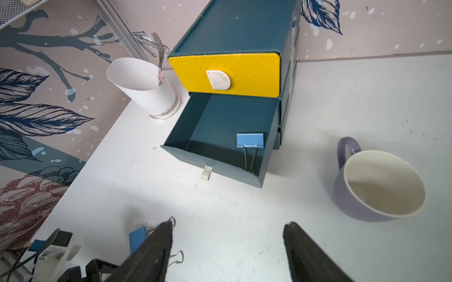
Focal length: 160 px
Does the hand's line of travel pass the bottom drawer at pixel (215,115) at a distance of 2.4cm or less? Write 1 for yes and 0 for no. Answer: 0
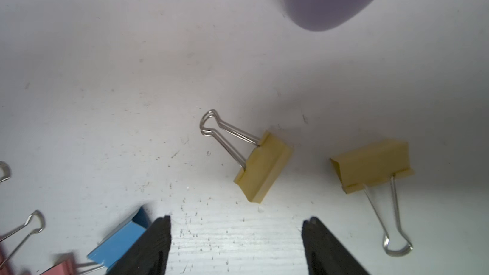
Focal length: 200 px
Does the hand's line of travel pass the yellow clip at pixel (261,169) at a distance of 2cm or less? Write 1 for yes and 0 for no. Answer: 0
